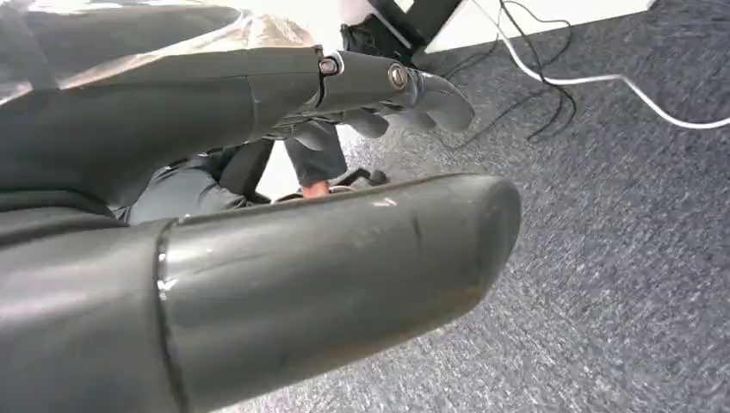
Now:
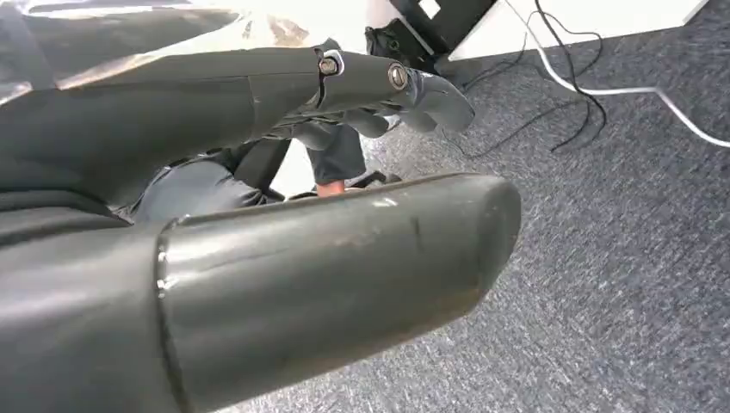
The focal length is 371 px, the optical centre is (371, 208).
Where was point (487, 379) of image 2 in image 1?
[476, 365]
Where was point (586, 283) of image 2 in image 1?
[565, 267]
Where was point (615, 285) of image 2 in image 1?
[591, 267]
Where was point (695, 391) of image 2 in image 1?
[667, 362]
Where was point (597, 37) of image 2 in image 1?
[567, 24]
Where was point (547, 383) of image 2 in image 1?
[532, 365]
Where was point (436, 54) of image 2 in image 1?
[414, 48]
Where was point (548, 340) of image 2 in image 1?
[532, 324]
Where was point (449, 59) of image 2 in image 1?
[426, 52]
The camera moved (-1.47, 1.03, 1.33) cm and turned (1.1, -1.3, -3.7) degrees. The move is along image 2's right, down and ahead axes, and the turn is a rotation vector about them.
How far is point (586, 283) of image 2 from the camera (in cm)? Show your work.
Match in image 1: (565, 267)
Lens distortion: small
With the camera's turn undone = (565, 267) rotated by (-1.1, 1.3, 3.7) degrees = (572, 288)
Disparity in x = 572 - 586 = -14 px
Pixels from centre = 572 - 371 = 201 px
Depth = (focal length * move right - pixels from centre * move ahead) / disparity = (371 * (-1.47) - 201 * 1.33) / (-14) = (-545.37 - 267.33) / (-14) = -812.7 / (-14) = 58.1 cm
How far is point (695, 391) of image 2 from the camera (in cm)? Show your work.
Match in image 1: (667, 362)
Lens distortion: small
With the camera's turn undone = (667, 362) rotated by (-1.1, 1.3, 3.7) degrees = (673, 393)
Disparity in x = 673 - 695 = -22 px
Pixels from centre = 673 - 371 = 302 px
Depth = (focal length * move right - pixels from centre * move ahead) / disparity = (371 * (-1.47) - 302 * 1.33) / (-22) = (-545.37 - 401.66) / (-22) = -947.03 / (-22) = 43.0 cm
